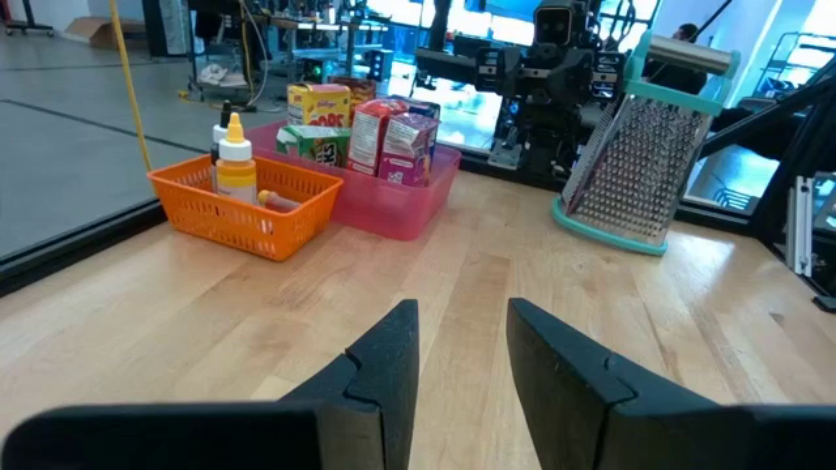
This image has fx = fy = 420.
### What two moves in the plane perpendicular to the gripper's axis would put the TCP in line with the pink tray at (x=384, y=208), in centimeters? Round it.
The gripper should go 5 cm left and 7 cm down.

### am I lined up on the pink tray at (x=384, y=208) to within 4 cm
no

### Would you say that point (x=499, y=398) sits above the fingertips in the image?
No.

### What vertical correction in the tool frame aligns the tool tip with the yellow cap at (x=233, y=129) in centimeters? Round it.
2 cm up relative to the gripper axis.

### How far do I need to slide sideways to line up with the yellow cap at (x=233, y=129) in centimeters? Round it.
Approximately 18 cm left.

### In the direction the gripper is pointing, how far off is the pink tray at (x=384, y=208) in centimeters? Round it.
Roughly 36 cm ahead of the tips.

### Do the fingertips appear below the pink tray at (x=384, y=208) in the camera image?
Yes.

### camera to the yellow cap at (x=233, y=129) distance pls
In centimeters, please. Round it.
Approximately 38 cm.

